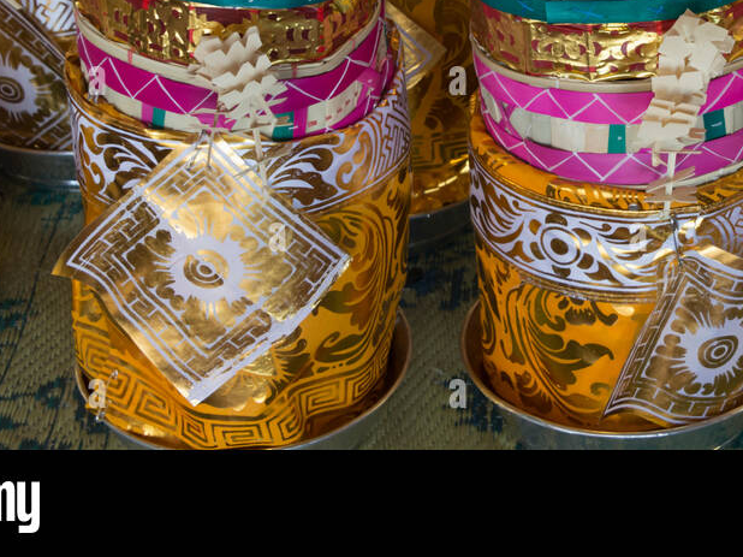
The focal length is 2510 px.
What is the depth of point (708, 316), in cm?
113.9
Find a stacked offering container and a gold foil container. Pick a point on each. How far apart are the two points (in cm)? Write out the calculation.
Stacked offering container: at (227, 52), depth ~ 109.1 cm
Gold foil container: at (320, 342), depth ~ 115.3 cm
Offset across the image ~ 13.9 cm
Depth offset = 115.3 - 109.1 = 6.2 cm
Total distance = sqrt(offset across the image**2 + depth offset**2) = sqrt(13.9**2 + 6.2**2) = 15.2 cm
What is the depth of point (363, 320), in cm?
116.6
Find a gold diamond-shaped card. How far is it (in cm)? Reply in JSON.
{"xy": [206, 265], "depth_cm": 112.4}
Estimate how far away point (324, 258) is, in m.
1.13
